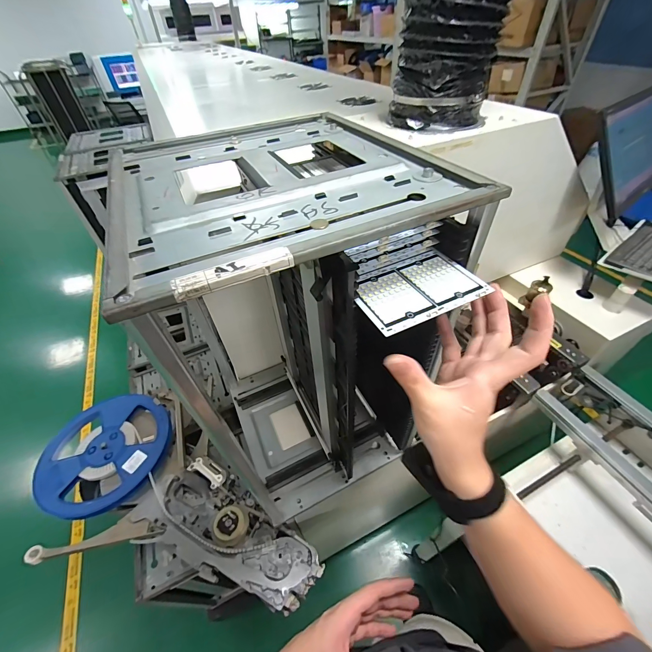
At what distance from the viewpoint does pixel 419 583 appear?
3.734ft

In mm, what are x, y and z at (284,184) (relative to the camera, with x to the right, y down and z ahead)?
(-41, -138, 297)

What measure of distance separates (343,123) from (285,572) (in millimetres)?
813

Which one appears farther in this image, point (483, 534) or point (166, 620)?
point (166, 620)

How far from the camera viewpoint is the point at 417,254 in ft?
1.053

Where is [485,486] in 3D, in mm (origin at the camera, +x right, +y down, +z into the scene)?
(138, 139, 264)

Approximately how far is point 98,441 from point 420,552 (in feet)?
3.961

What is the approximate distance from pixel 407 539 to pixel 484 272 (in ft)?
3.656

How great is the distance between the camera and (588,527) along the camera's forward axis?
2.237ft

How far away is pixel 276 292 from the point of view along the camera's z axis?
546 mm

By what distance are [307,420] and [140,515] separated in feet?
1.461

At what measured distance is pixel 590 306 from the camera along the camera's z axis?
94.9 centimetres

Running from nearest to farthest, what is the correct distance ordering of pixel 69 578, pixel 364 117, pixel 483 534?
pixel 483 534
pixel 364 117
pixel 69 578

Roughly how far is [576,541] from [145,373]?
4.358 feet

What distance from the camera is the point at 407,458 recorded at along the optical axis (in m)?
0.346

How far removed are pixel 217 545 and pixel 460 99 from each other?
3.537ft

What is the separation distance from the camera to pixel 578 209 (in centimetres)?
96.9

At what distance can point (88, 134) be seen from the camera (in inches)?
54.48

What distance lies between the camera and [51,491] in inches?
29.21

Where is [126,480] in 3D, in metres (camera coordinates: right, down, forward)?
(-0.488, 0.378, 0.746)

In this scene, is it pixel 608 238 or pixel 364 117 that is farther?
pixel 608 238

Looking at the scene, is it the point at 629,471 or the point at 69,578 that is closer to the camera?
the point at 629,471

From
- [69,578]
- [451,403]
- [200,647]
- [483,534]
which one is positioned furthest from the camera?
[69,578]
